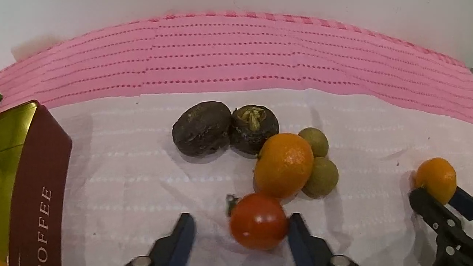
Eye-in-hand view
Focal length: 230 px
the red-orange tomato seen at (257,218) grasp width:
3 centimetres
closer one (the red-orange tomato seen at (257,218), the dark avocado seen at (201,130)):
The red-orange tomato
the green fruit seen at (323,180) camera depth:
13 centimetres
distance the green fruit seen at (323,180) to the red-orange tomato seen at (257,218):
5 centimetres
